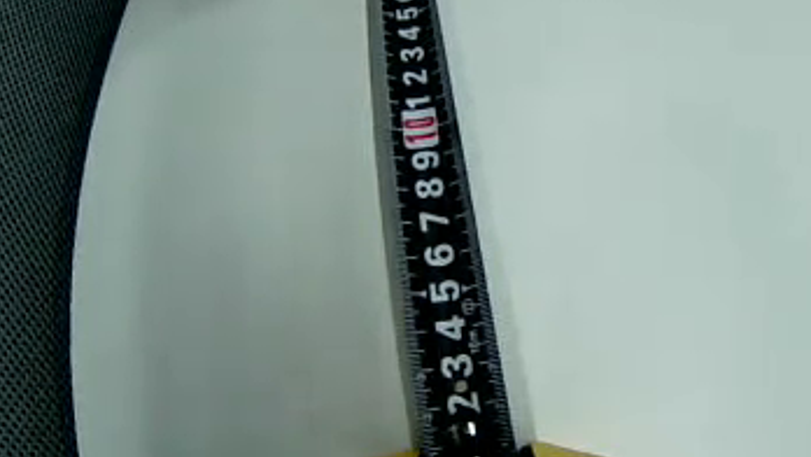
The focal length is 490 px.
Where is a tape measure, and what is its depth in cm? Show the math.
Pixel: (448, 334)
Endpoints: (386, 197), (466, 182)
Size in the image = sqrt((466 - 386)**2 + (197 - 182)**2) = 81 px
Real size ~ 2.3 cm
Distance = focal length * real size / size in the image = 490 * 2.3 / 81 = 13.9 cm
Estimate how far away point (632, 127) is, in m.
0.162
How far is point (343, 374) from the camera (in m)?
0.138
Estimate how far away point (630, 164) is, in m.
0.157
